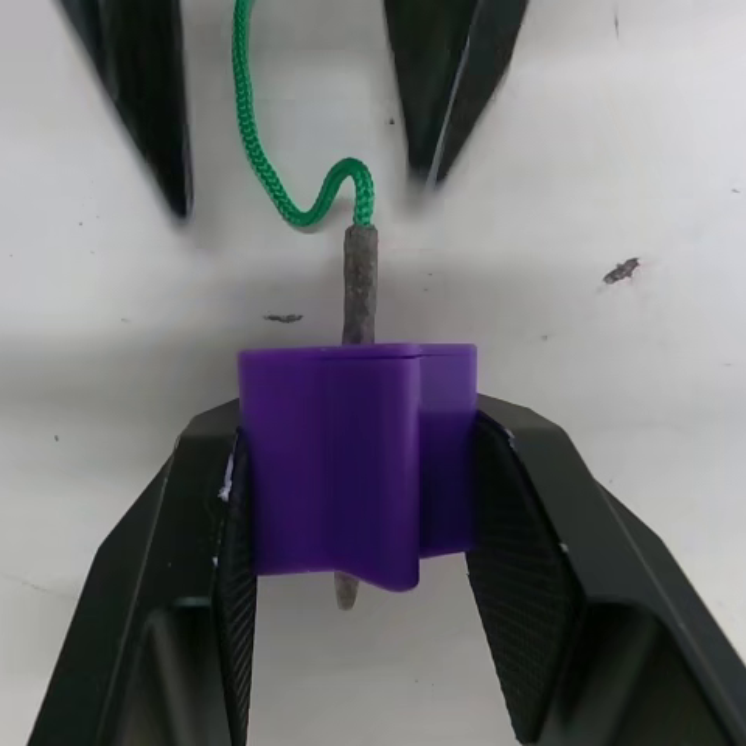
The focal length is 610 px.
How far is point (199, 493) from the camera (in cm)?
6.9
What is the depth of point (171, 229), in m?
0.101
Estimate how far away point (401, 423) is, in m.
0.073
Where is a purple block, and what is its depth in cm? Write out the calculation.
Location: (356, 457)
Opposite edges: (358, 345), (358, 578)
Apparent size = 578 - 345 = 233 px
Physical size ≈ 2.9 cm
Distance = focal length × physical size / apparent size = 610 × 2.9 / 233 = 7.6 cm
